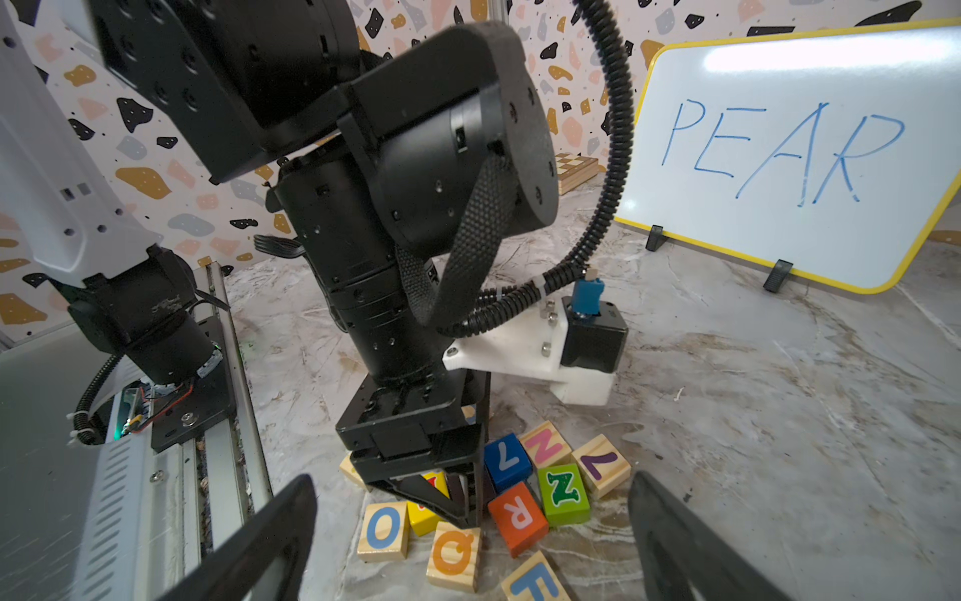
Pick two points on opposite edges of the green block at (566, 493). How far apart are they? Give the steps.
Real span ≈ 2.9 cm
Edge pixels: (541, 498), (585, 491)
Apparent span = √((585 − 541)² + (498 − 491)²) = 45 px
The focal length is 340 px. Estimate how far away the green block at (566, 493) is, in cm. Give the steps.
Depth = focal length × real span ÷ apparent span = 340 × 2.9 ÷ 45 = 21.9 cm
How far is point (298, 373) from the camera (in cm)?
37.6
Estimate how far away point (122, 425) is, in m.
0.345
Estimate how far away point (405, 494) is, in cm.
18.7
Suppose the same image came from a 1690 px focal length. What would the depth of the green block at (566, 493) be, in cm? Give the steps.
Depth = focal length × real span ÷ apparent span = 1690 × 2.9 ÷ 45 = 108.9 cm
